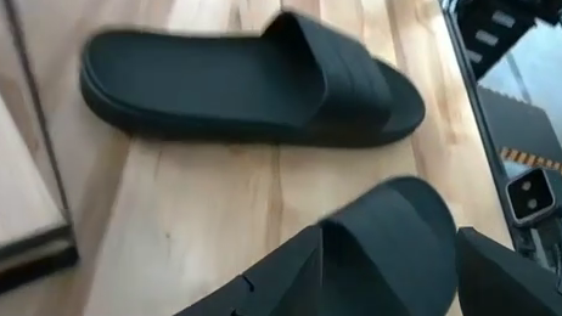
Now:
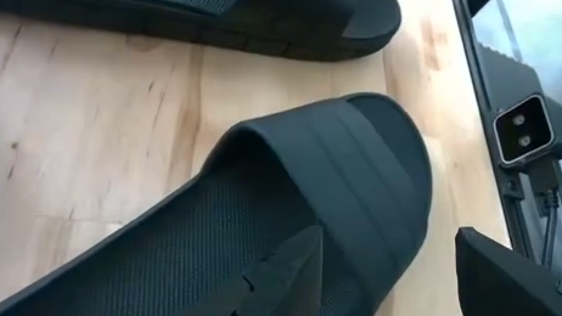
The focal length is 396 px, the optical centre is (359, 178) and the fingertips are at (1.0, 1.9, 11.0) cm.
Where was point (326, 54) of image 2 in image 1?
[370, 144]
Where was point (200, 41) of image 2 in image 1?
[277, 141]
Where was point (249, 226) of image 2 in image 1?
[332, 287]
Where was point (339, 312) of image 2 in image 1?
out of view
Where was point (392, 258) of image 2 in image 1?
[434, 306]
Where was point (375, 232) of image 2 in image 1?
[420, 285]
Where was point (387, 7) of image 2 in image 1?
[414, 104]
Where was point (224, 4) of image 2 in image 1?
[300, 118]
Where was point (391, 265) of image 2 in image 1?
[434, 312]
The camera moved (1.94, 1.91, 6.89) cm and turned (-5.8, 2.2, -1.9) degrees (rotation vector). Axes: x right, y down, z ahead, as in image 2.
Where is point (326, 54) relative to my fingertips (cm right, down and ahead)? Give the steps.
Same point in image 1: (370, 144)
Lens distortion: small
Without the rotation = (370, 144) rotated by (5.8, -2.2, 1.9) degrees = (357, 103)
Disparity in y = 103 − 54 = 49 px
Pixels from centre = 103 − 178 = -75 px
Depth = (focal length × move down − pixels from centre × move ahead) / disparity = (396 × 1.91 − (-75) × 6.89) / 49 = (756.36 − (-516.75)) / 49 = 1273.11 / 49 = 26.0 cm
Right of the camera = (x − centre x) × depth / focal length = (326 − 359) × 26.0 / 396 = -2.2 cm
Down from the camera = (y − centre y) × depth / focal length = (54 − 178) × 26.0 / 396 = -8.1 cm
Offset = (right, down, depth) − fingertips = (-2.2, -8.1, 26.0) − (1.0, 1.9, 11.0) = (-3.2, -10.0, 15.0) cm
Is that point where the fingertips would close? no
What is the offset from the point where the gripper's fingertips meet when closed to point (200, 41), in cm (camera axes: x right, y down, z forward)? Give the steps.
Same point in image 1: (277, 141)
Lens distortion: small
Without the rotation = (277, 141) rotated by (5.8, -2.2, 1.9) degrees = (262, 96)
Disparity in x = 262 − 200 = 62 px
Pixels from centre = 262 − 359 = -97 px
Depth = (focal length × move right − pixels from centre × move ahead) / disparity = (396 × 1.94 − (-97) × 6.89) / 62 = (768.24 − (-668.33)) / 62 = 1436.57 / 62 = 23.2 cm
Right of the camera = (x − centre x) × depth / focal length = (200 − 359) × 23.2 / 396 = -9.3 cm
Down from the camera = (y − centre y) × depth / focal length = (41 − 178) × 23.2 / 396 = -8.0 cm
Offset = (right, down, depth) − fingertips = (-9.3, -8.0, 23.2) − (1.0, 1.9, 11.0) = (-10.3, -9.9, 12.2) cm
Is that point where the fingertips would close? no
